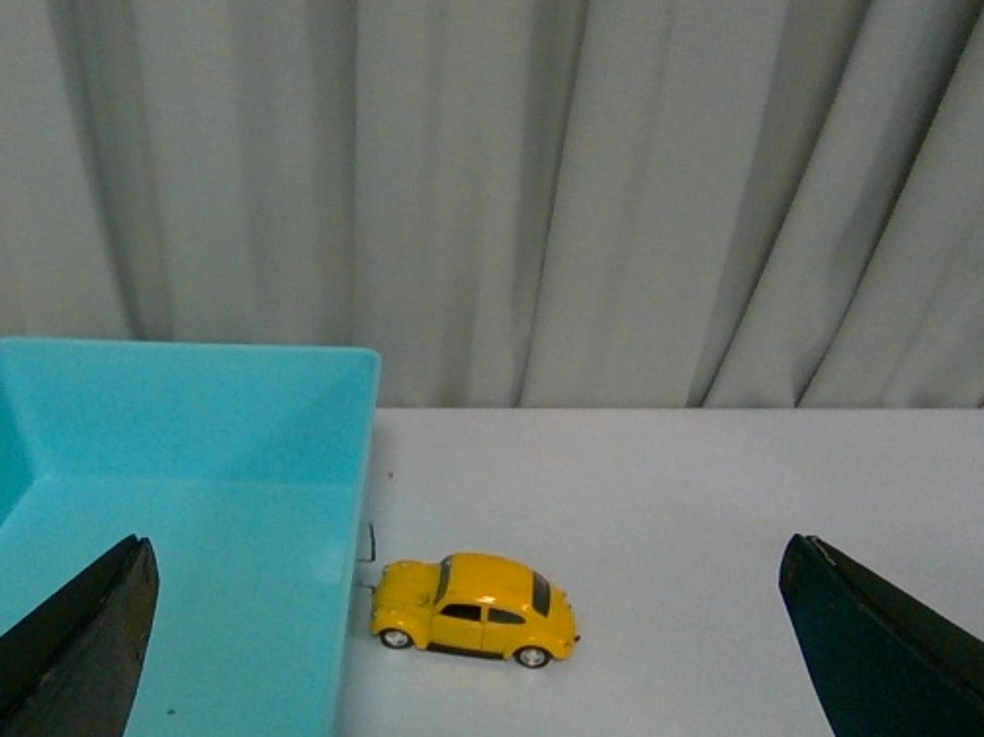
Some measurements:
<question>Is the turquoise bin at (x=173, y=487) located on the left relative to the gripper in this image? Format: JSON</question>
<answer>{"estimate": true}</answer>
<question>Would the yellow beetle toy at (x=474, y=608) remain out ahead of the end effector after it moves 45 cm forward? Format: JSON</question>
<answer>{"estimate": false}</answer>
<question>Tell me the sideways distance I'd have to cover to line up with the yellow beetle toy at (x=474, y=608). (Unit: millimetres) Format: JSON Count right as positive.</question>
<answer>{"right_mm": 35}</answer>
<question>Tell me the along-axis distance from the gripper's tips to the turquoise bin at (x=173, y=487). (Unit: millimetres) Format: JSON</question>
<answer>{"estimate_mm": 330}</answer>
